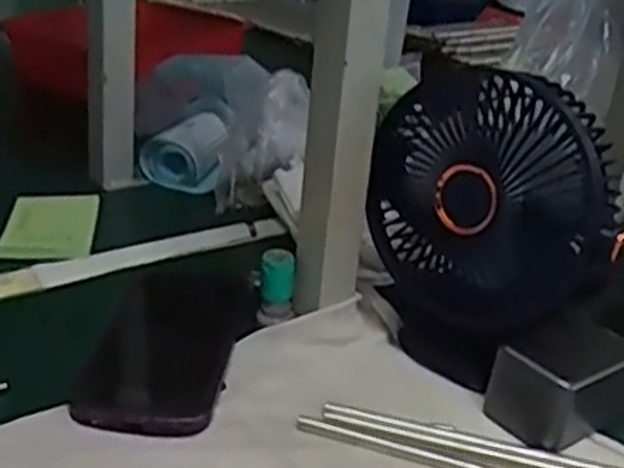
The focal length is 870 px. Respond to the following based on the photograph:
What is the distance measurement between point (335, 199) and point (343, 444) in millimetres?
149

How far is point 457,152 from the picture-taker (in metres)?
0.495

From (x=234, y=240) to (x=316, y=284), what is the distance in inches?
6.28

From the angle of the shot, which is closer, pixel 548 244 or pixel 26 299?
pixel 548 244

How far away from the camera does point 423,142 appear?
1.830ft

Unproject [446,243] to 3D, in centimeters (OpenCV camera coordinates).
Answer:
(8.2, 0.6, 53.4)

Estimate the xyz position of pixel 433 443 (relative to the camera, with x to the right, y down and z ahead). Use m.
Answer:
(0.068, 0.117, 0.487)

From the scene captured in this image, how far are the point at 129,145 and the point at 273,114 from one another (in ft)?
0.465

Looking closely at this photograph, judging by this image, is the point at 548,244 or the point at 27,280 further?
the point at 27,280

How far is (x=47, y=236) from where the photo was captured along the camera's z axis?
0.668m

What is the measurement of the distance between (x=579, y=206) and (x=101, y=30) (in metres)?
0.463

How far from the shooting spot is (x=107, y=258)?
0.655 meters

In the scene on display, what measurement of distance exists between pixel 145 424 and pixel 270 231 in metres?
0.283

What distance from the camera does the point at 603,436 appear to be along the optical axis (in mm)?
509

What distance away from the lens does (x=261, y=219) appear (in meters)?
0.753

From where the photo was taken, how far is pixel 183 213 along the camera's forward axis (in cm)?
75.4

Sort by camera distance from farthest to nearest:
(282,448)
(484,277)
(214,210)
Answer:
(214,210)
(484,277)
(282,448)

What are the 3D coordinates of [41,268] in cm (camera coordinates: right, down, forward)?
(-19.6, 2.5, 63.2)

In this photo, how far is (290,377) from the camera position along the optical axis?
53.3 cm

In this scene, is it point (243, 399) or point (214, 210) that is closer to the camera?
point (243, 399)

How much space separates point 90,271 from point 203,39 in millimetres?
587

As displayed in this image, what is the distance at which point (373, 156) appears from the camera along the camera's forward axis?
539 millimetres

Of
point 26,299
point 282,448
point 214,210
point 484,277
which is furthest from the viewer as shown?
point 214,210
